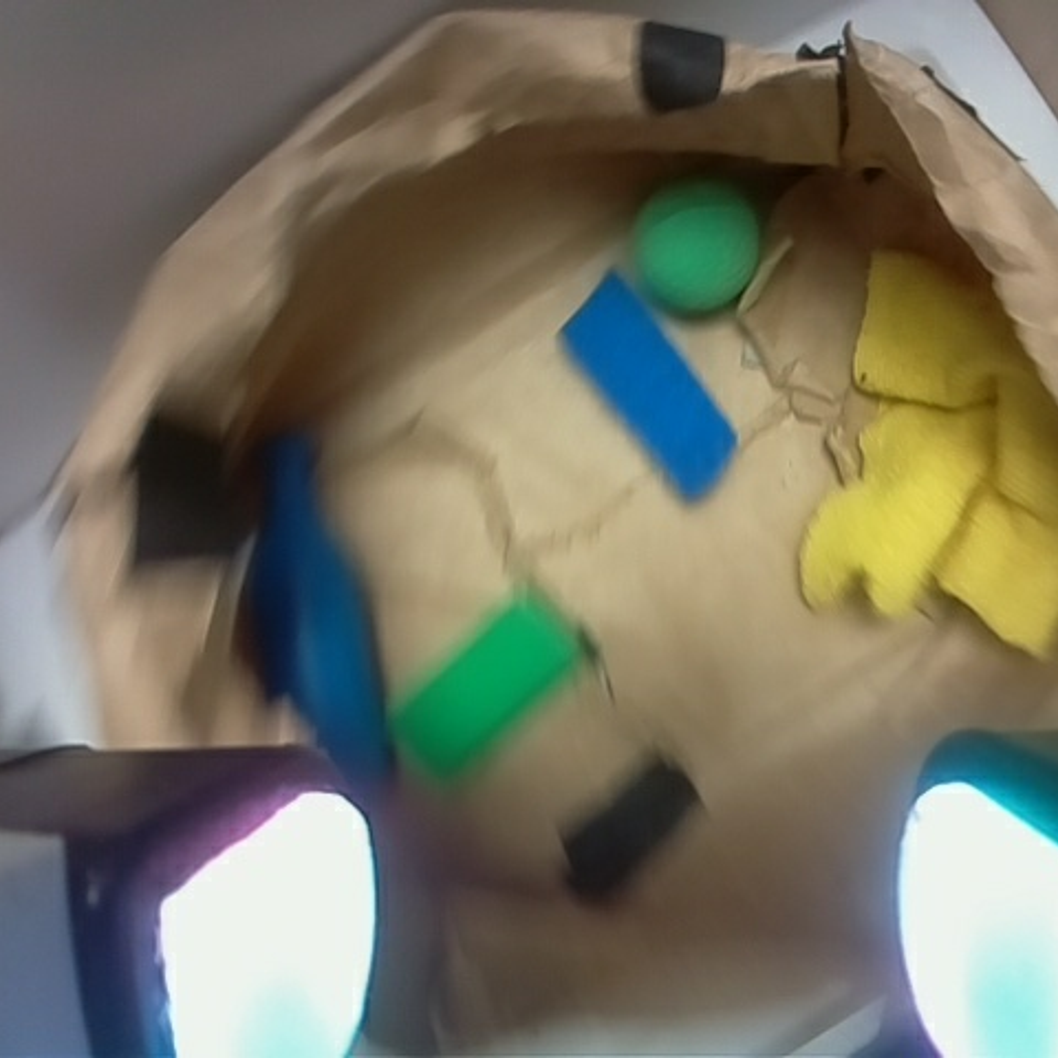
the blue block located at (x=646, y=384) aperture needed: 0.03m.
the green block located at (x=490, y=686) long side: 0.07m.
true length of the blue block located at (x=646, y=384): 0.07m.
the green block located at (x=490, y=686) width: 0.03m.
